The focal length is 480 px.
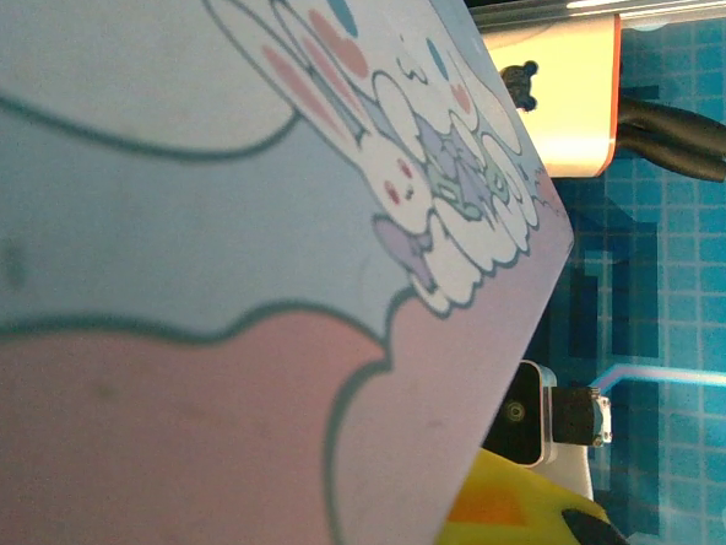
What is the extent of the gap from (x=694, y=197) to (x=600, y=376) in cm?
26.0

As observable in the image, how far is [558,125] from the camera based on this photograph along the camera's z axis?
0.422 metres

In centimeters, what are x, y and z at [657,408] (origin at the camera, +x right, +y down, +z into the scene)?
(35.6, 16.4, 56.7)

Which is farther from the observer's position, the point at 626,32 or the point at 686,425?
the point at 626,32

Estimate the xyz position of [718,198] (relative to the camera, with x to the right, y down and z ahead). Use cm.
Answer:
(44.8, -9.4, 59.5)

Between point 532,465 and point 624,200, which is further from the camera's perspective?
point 624,200

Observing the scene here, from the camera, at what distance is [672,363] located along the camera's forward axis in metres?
0.572

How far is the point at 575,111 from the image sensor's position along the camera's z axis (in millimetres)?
416

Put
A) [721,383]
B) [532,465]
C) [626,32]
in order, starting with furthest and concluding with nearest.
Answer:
[626,32] → [721,383] → [532,465]

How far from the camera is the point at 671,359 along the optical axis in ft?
1.882

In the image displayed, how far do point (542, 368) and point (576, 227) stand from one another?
50.4cm

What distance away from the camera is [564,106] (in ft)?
1.374

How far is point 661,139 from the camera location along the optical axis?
18.07 inches

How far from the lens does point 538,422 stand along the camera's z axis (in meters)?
0.190

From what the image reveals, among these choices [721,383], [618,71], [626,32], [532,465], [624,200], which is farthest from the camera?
[626,32]

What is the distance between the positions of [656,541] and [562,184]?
17.84 inches

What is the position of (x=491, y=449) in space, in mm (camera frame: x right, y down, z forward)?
(54, 75, 199)

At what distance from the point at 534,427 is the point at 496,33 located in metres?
0.387

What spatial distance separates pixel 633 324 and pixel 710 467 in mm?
178

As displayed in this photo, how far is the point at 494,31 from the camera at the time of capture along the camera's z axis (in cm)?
45.0

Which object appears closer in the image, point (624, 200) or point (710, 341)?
point (710, 341)

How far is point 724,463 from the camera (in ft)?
1.760

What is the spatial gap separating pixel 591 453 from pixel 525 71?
45.1 centimetres
